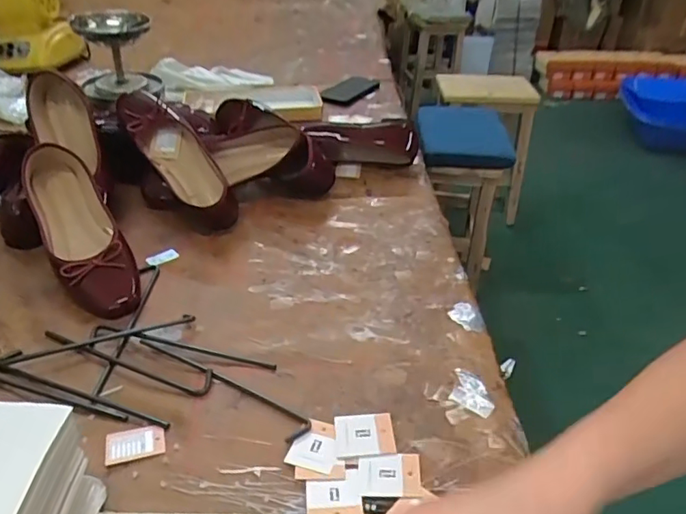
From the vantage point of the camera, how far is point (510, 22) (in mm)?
2222

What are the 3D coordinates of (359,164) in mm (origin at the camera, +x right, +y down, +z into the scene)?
(27, -158, 924)

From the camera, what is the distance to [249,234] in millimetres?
770

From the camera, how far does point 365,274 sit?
70.9 centimetres

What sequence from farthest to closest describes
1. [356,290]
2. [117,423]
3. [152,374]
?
[356,290]
[152,374]
[117,423]

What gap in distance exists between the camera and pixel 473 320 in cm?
62.7

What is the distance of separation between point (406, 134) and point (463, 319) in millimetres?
402

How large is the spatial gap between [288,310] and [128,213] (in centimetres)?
34.3

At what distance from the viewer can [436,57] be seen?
7.902ft

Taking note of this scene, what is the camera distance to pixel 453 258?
0.72 m

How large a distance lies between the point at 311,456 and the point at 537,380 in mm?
1265

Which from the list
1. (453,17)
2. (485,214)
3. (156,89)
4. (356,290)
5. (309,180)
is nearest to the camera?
(356,290)

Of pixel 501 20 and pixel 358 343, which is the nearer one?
pixel 358 343

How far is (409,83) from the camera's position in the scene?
7.747ft

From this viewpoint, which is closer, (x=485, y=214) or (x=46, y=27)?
(x=46, y=27)

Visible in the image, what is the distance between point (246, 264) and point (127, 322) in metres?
0.17

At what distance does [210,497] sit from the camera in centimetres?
43.7

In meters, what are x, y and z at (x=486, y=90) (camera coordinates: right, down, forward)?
(0.429, -0.499, 1.621)

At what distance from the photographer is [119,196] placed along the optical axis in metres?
0.84

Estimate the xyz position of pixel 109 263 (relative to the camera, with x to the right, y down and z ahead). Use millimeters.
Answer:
(-273, 8, 633)

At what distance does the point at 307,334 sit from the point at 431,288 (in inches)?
6.86

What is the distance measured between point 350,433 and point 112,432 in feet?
0.71

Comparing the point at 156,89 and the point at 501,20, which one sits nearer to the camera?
the point at 156,89
